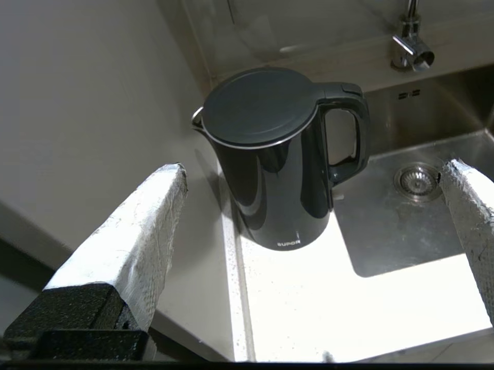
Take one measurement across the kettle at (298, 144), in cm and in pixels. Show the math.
Physical size ~ 18.1 cm
Edge pixels: (227, 182), (367, 109)
Apparent size = sqrt((367 - 227)**2 + (182 - 109)**2) = 158 px
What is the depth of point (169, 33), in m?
0.45
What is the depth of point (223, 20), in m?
0.63
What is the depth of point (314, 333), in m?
0.42
